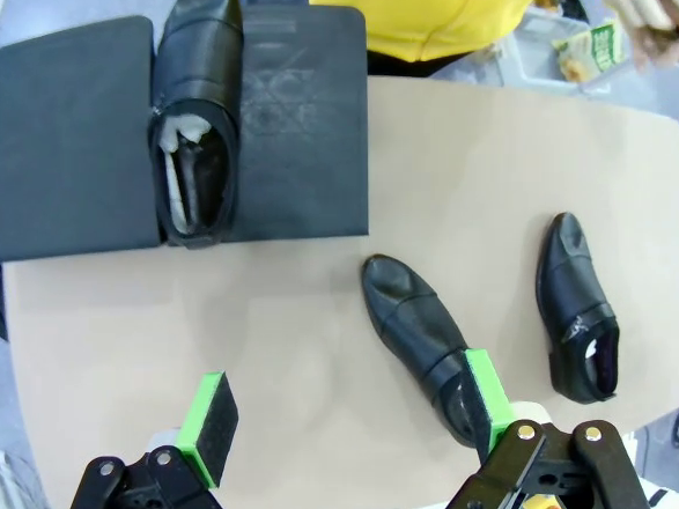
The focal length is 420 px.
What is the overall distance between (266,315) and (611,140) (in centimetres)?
62.3

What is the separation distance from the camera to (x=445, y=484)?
0.52m

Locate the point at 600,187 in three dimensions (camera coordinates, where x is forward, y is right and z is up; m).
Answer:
(0.587, 0.425, 0.108)

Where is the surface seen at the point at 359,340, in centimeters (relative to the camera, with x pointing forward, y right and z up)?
(50.7, 2.4, -10.5)

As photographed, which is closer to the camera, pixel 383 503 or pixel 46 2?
pixel 383 503

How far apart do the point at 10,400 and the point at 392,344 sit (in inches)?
60.49

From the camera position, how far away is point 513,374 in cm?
54.5

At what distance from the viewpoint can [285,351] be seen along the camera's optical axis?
490 millimetres

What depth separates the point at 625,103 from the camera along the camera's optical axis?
168.7 cm

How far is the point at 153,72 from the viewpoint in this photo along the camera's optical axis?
373mm

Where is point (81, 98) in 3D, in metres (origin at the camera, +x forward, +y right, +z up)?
(0.360, -0.269, 0.162)

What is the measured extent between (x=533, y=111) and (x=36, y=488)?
1.98 metres

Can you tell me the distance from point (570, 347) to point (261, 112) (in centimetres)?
47.7

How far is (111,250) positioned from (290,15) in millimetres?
310

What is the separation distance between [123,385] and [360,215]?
351 millimetres

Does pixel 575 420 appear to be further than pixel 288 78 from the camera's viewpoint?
Yes

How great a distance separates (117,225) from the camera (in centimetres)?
39.8

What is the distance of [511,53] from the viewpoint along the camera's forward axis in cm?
152.3

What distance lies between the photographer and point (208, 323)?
475 millimetres

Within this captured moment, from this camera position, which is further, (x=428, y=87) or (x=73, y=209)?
(x=428, y=87)

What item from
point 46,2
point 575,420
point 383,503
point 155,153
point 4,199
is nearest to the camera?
point 155,153

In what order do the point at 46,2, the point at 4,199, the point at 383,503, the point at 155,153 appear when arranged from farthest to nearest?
the point at 46,2
the point at 383,503
the point at 4,199
the point at 155,153

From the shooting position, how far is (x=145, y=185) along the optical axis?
395 mm
